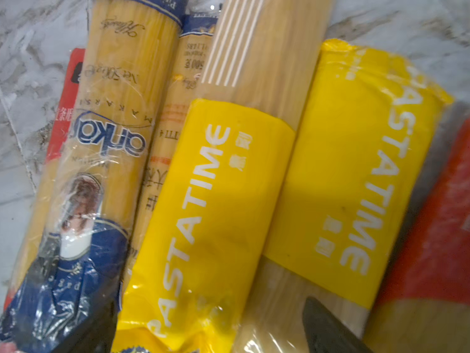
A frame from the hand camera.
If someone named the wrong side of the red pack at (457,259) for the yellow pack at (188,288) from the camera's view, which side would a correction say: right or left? left
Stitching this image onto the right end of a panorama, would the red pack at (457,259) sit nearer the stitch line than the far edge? no
